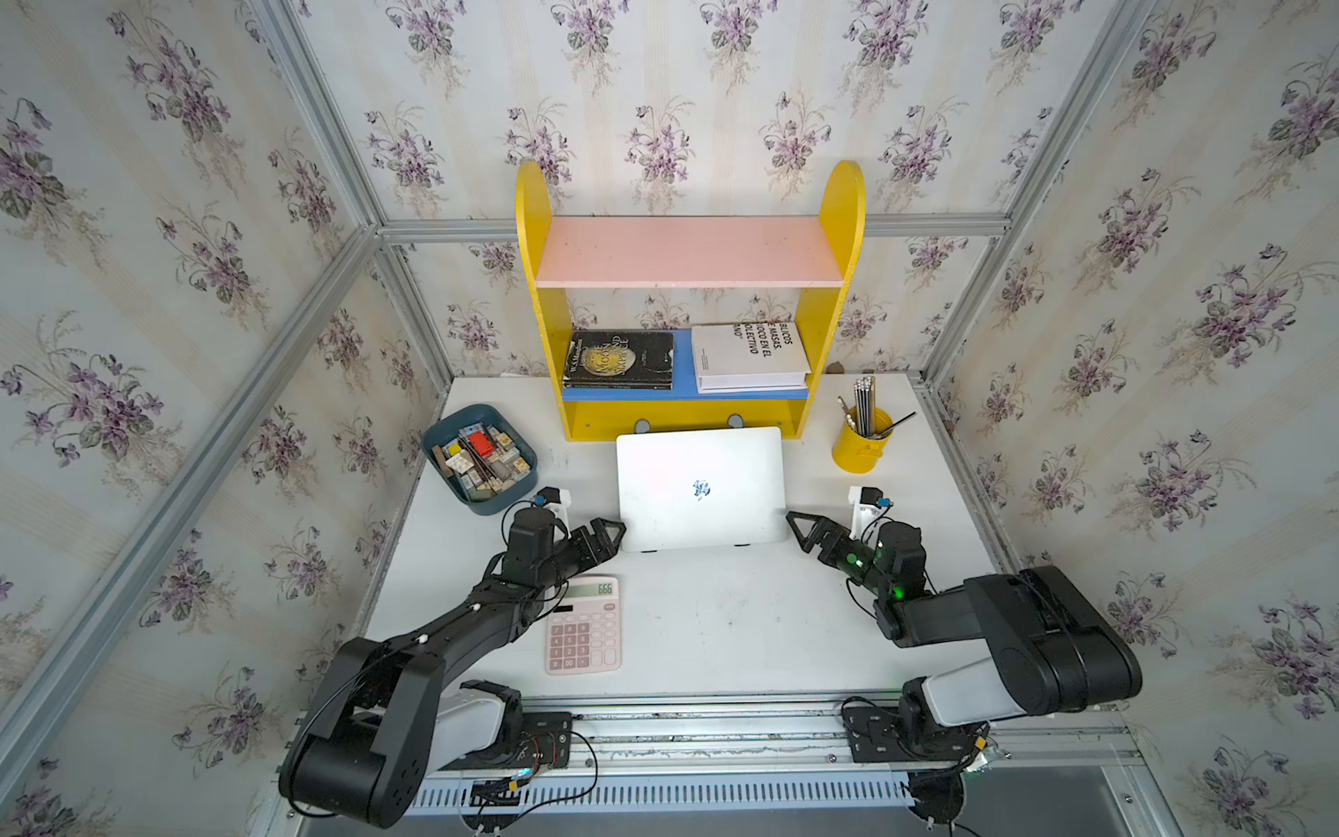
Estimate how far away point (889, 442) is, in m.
1.002
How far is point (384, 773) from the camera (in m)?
0.401
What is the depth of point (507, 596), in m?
0.638
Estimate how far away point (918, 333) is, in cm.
120.6
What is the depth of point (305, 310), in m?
0.772
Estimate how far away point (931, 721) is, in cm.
64.3
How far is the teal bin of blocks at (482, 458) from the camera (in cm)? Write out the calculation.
Edges: (449, 483), (515, 432)
Actual size ≈ 16.1 cm
Size in the image = √((515 − 449)² + (483 − 432)²) = 83 px
Focal length ≈ 510 px
Distance from the camera = focal length × actual size / size in the image = 510 × 16.1 / 83 = 98.9 cm
